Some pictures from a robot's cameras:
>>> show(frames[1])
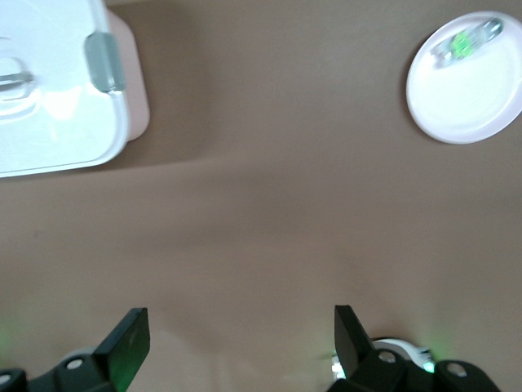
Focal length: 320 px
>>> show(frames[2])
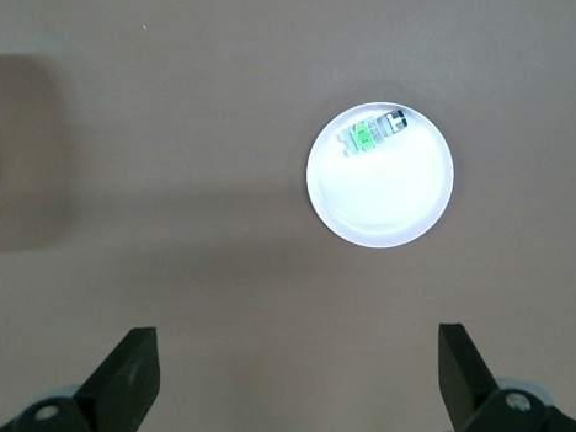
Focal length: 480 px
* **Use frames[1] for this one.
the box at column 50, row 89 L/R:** left
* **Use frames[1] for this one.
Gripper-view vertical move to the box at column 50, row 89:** up
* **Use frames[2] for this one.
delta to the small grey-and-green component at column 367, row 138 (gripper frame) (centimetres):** right: 6.0, then up: 3.8, then forward: 42.2
